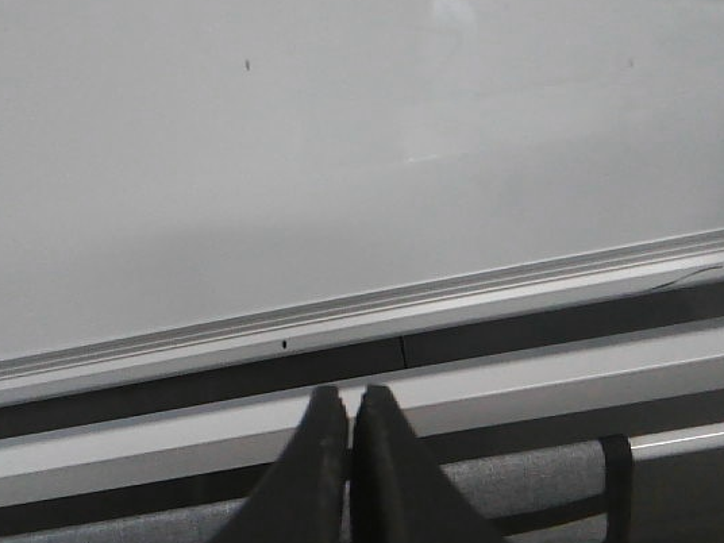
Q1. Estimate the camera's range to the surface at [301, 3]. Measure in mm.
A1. 177 mm

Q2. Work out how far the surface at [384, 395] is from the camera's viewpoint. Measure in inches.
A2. 4.3 in

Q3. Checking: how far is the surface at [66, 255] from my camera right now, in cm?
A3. 21.9 cm

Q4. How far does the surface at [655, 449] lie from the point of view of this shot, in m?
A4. 0.283 m

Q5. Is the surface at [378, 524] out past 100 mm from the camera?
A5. no

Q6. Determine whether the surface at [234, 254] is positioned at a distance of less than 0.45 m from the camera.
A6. yes

